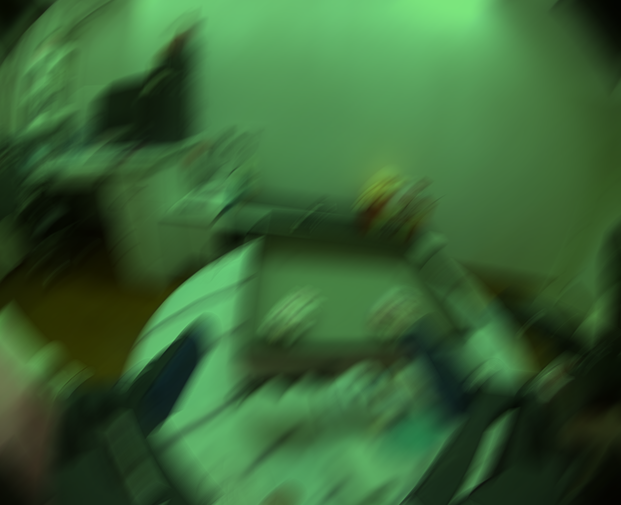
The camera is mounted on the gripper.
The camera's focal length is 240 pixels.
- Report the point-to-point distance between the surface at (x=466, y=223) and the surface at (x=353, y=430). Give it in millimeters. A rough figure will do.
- 1827 mm.
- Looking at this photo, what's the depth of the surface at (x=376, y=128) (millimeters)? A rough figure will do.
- 1215 mm.
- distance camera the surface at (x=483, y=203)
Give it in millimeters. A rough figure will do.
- 1411 mm.
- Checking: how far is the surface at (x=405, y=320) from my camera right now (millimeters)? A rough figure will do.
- 285 mm.
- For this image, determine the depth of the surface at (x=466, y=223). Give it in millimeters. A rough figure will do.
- 1508 mm.
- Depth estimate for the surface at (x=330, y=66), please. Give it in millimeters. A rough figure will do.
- 1023 mm.
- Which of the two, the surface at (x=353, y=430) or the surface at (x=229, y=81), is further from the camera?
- The surface at (x=229, y=81).
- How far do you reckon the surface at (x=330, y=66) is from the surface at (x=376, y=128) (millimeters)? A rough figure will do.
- 458 mm.
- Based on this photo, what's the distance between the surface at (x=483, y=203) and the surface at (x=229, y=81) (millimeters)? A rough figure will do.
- 1930 mm.
